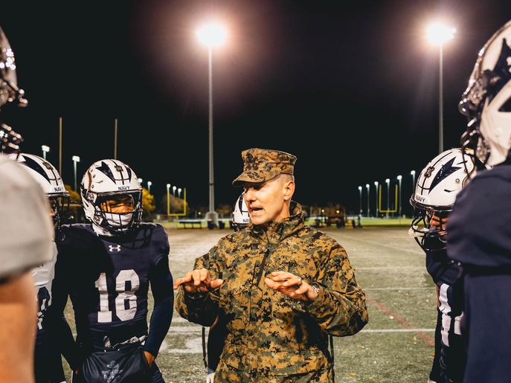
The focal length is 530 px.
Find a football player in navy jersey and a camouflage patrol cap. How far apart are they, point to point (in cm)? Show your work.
Football player in navy jersey: at (447, 288), depth: about 186.0 cm
Camouflage patrol cap: at (264, 165), depth: about 182.2 cm
Gap in the image plane: about 76.5 cm
Depth gap = 186.0 - 182.2 = 3.8 cm
Total distance = sqrt(gap in the image plane^2 + depth gap^2) = sqrt(76.5^2 + 3.8^2) = 76.6 cm
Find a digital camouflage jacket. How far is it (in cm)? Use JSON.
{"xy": [277, 327], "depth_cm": 162.6}
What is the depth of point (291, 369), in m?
1.593
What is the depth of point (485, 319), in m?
0.774
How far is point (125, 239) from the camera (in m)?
2.012
